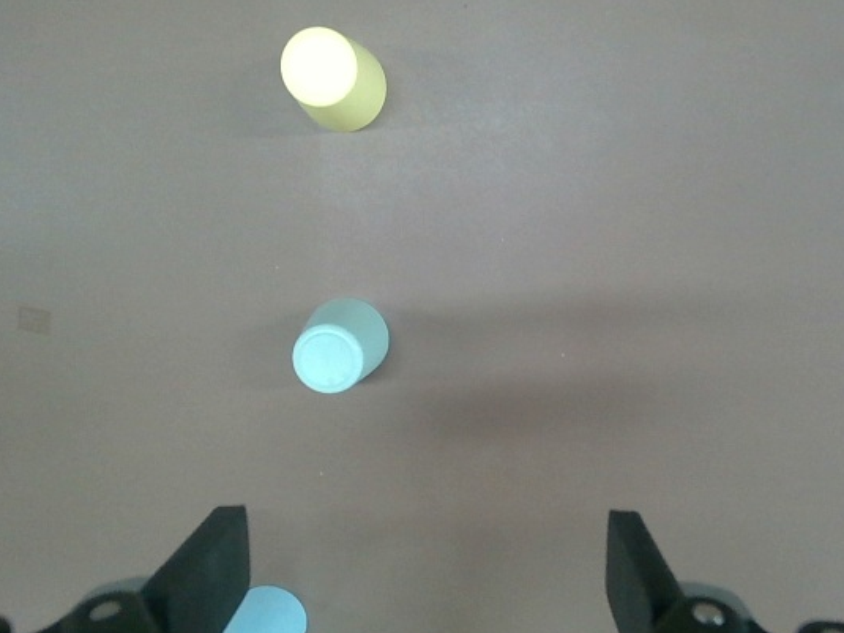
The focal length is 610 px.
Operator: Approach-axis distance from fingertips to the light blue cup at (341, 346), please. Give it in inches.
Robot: 12.5 in.
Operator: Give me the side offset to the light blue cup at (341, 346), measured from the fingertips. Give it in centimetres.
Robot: Left: 9.0 cm.
